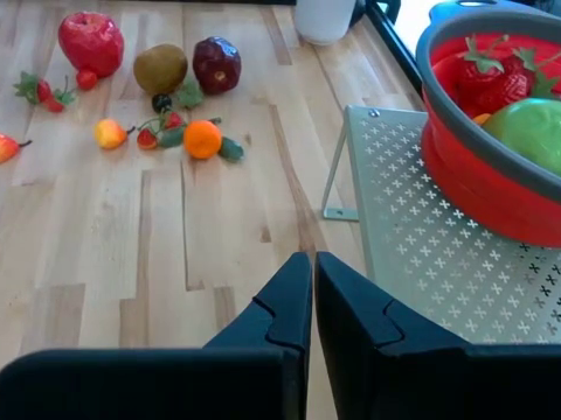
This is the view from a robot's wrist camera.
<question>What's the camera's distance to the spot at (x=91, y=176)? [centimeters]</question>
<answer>In this image, the depth of the spot at (x=91, y=176) is roughly 41.5 cm.</answer>
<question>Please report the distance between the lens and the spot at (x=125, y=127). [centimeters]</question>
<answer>Relative to the camera, the spot at (x=125, y=127) sits at a depth of 46.5 cm.</answer>
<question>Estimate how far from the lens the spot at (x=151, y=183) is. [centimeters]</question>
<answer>Seen from the camera, the spot at (x=151, y=183) lies at a depth of 41.8 cm.</answer>
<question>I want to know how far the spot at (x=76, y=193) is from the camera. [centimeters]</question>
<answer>In camera coordinates, the spot at (x=76, y=193) has a depth of 39.9 cm.</answer>
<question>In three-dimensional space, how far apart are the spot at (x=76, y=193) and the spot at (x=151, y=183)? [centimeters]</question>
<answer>The spot at (x=76, y=193) and the spot at (x=151, y=183) are 7.6 cm apart.</answer>
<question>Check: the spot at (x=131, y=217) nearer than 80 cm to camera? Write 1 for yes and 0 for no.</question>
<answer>1</answer>
